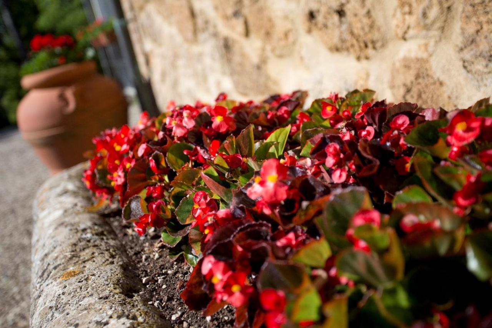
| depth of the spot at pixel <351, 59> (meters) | 0.662 |
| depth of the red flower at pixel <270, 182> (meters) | 0.482 |
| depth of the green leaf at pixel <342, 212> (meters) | 0.458 |
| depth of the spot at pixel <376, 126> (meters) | 0.528 |
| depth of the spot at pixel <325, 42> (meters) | 0.680 |
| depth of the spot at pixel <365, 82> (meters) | 0.658 |
